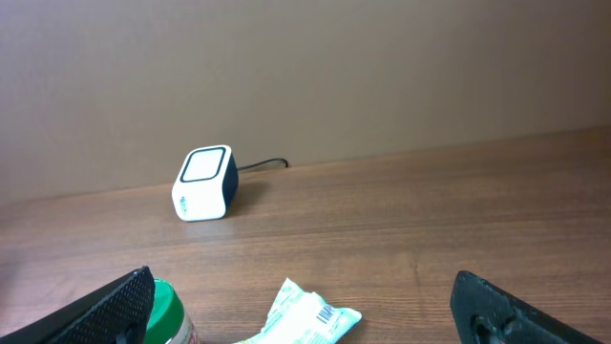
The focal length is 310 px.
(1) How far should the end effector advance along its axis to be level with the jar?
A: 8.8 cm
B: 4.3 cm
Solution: A: 8.8 cm
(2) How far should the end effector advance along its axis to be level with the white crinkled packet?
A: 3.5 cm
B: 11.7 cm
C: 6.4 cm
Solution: B: 11.7 cm
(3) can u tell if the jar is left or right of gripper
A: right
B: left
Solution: B: left
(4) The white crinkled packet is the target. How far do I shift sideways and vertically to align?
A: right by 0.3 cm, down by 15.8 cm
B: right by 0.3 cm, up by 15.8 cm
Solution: A: right by 0.3 cm, down by 15.8 cm
